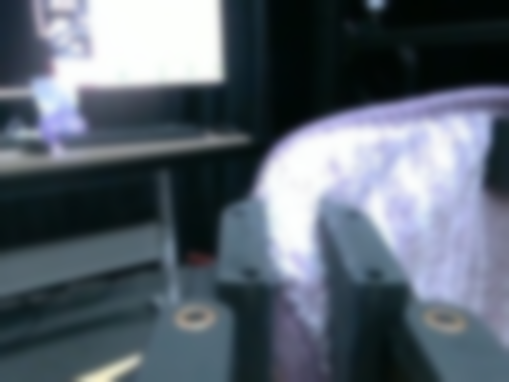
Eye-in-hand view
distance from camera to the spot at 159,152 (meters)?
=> 1.3 meters
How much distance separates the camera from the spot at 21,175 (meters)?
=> 1.1 meters
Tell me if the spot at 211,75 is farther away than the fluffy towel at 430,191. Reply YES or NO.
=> YES
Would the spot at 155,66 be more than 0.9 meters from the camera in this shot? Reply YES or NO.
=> YES
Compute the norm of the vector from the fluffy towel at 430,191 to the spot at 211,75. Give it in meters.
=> 1.8 meters
